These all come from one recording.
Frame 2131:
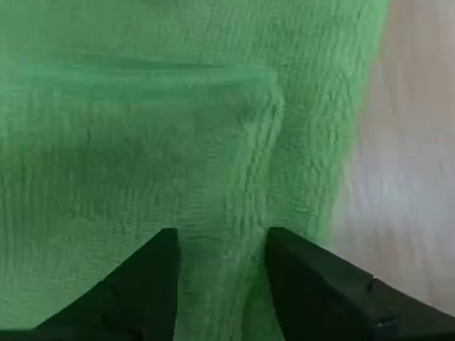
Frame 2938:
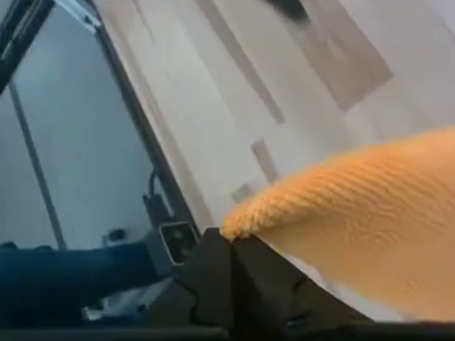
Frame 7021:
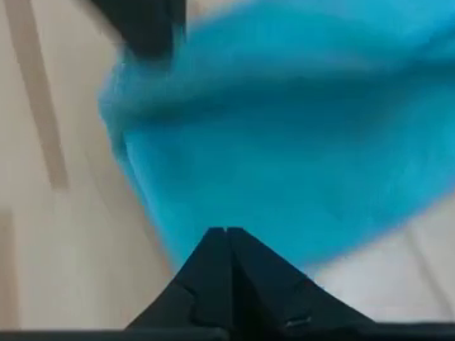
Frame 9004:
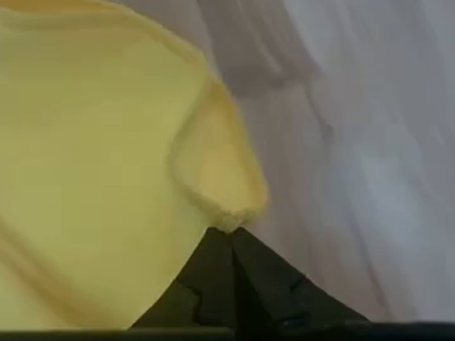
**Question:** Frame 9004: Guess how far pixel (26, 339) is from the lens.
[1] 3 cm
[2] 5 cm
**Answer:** 1

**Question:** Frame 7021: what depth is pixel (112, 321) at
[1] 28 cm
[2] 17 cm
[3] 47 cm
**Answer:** 2

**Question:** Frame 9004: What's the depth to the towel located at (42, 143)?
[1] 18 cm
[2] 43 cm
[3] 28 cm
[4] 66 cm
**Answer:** 1

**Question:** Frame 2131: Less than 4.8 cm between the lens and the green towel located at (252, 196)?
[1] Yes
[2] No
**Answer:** 2

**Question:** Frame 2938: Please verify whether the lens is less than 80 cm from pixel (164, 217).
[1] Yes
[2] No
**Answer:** 1

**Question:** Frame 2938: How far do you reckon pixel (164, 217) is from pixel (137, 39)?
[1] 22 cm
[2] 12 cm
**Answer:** 1

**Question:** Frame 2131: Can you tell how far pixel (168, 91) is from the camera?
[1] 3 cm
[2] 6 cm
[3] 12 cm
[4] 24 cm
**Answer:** 3

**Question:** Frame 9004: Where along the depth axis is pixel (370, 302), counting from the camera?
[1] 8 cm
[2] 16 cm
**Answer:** 2

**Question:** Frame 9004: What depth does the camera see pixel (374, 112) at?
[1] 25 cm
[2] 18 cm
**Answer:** 2

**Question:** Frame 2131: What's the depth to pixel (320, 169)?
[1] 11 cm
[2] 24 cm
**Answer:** 1

